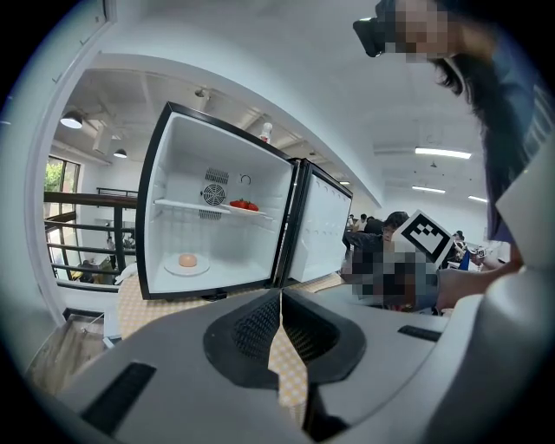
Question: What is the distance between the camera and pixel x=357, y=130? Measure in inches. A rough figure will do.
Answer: about 94 inches

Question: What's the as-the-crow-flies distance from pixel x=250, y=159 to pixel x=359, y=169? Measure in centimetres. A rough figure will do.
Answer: about 317 centimetres

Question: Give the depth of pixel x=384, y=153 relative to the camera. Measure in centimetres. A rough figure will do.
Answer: about 301 centimetres

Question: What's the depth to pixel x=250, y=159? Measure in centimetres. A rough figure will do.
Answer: about 41 centimetres

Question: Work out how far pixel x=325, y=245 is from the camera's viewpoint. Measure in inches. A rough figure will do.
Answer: about 22 inches

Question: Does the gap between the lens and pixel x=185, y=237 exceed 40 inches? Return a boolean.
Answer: false

